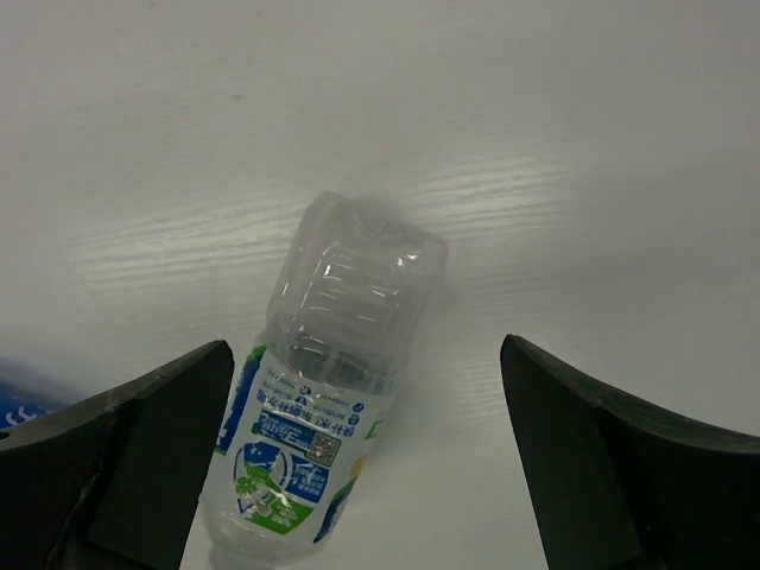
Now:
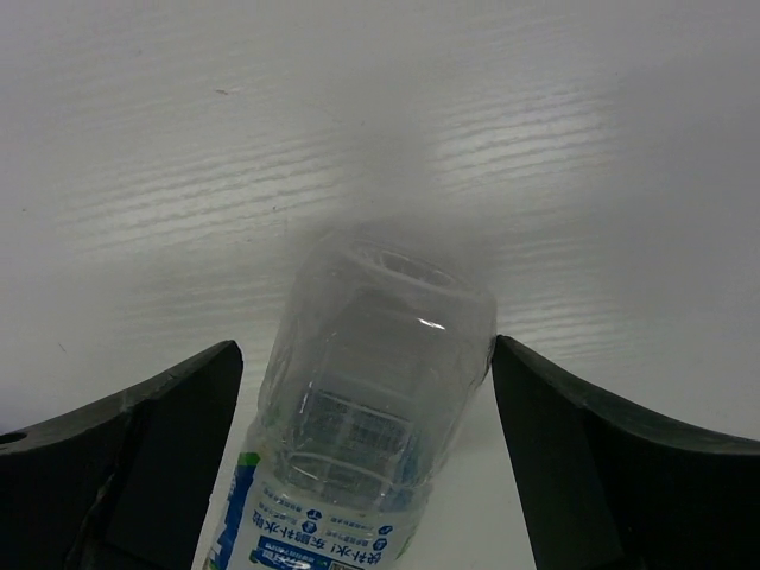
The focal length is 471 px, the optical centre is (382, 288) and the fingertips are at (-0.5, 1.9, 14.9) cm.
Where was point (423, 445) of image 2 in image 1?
[391, 341]
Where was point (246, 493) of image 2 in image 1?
[253, 377]
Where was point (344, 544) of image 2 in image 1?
[327, 417]
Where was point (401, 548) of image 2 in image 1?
[369, 430]
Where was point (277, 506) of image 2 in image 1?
[277, 383]
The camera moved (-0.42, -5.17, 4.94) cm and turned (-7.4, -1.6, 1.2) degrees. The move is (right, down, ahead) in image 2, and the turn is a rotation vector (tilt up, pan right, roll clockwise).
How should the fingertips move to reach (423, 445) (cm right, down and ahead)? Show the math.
Same point in image 1: (391, 341)
Lens distortion: small
Without the rotation = (391, 341) rotated by (7.4, 1.6, -1.2) degrees = (405, 280)
Disparity in y = 280 - 445 = -165 px
Pixels from centre = 280 - 288 = -8 px
Depth = (focal length * move down - pixels from centre * move ahead) / disparity = (471 * (-5.17) - (-8) * 4.94) / (-165) = (-2435.07 - (-39.52)) / (-165) = -2395.55 / (-165) = 14.5 cm
Right of the camera = (x - centre x) * depth / focal length = (423 - 382) * 14.5 / 471 = 1.3 cm
Down from the camera = (y - centre y) * depth / focal length = (445 - 288) * 14.5 / 471 = 4.8 cm
Offset = (right, down, depth) - fingertips = (1.3, 4.8, 14.5) - (-0.5, 1.9, 14.9) = (1.8, 2.9, -0.4) cm
Would closing now pinch that exact spot? maybe
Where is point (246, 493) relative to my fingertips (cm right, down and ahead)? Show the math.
Same point in image 1: (253, 377)
Lens distortion: small
Without the rotation = (253, 377) rotated by (7.4, 1.6, -1.2) degrees = (270, 317)
Disparity in y = 317 - 493 = -176 px
Pixels from centre = 317 - 288 = 29 px
Depth = (focal length * move down - pixels from centre * move ahead) / disparity = (471 * (-5.17) - 29 * 4.94) / (-176) = (-2435.07 - 143.26) / (-176) = -2578.33 / (-176) = 14.6 cm
Right of the camera = (x - centre x) * depth / focal length = (246 - 382) * 14.6 / 471 = -4.2 cm
Down from the camera = (y - centre y) * depth / focal length = (493 - 288) * 14.6 / 471 = 6.4 cm
Offset = (right, down, depth) - fingertips = (-4.2, 6.4, 14.6) - (-0.5, 1.9, 14.9) = (-3.7, 4.5, -0.3) cm
Would closing now pinch that exact spot? no
